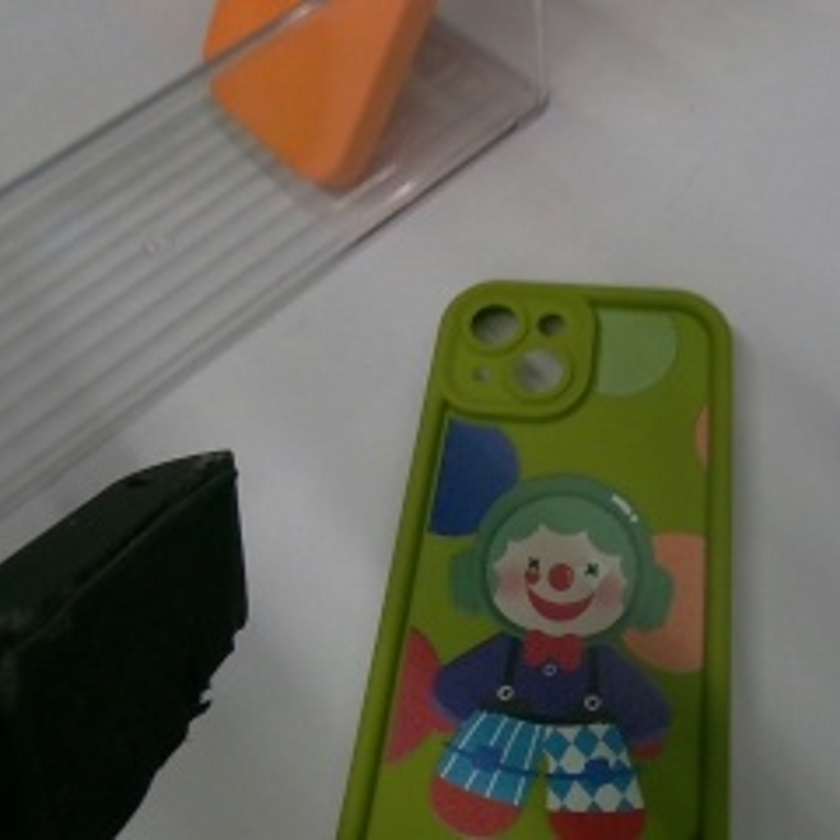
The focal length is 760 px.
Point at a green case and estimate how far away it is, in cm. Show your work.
Location: (547, 712)
Edges: (395, 559), (724, 566)
Size in pixels = √((724 − 395)² + (566 − 559)²) = 329 px
True size ≈ 7.3 cm
Distance = focal length × true size ÷ size in pixels = 760 × 7.3 ÷ 329 = 16.9 cm
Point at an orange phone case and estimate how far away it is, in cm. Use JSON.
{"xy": [309, 89], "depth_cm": 23.4}
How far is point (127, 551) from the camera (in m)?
0.066
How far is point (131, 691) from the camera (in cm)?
6.5
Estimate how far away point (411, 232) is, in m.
0.230
